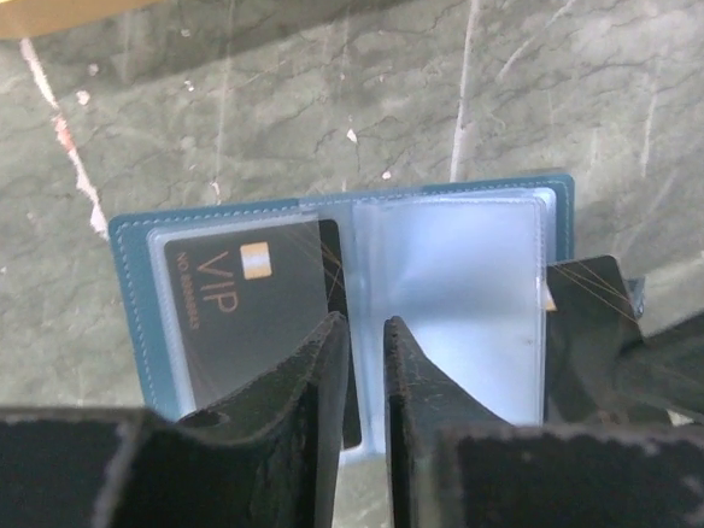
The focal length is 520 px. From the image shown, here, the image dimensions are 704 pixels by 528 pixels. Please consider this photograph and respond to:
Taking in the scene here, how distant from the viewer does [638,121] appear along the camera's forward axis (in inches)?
7.35

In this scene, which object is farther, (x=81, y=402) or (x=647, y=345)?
(x=81, y=402)

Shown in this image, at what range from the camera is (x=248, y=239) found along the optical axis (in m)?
0.173

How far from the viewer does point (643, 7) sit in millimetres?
176

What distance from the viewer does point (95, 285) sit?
174mm

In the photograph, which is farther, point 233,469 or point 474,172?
point 474,172

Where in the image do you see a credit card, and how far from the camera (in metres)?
(581, 321), 0.162 metres

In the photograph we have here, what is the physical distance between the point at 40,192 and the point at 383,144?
10.8 centimetres

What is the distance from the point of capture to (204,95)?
6.46 inches

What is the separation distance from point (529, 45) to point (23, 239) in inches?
6.94

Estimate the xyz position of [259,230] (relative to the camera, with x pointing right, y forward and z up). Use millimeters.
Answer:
(-30, 172, 11)

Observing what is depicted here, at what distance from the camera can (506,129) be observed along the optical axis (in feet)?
0.592

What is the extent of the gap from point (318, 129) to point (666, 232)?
14.3cm

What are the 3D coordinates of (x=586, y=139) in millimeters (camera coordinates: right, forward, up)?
(86, 185, 46)

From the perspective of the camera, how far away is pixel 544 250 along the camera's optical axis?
0.578 feet

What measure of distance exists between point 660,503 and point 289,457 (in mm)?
48

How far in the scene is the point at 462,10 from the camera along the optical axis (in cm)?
16.8
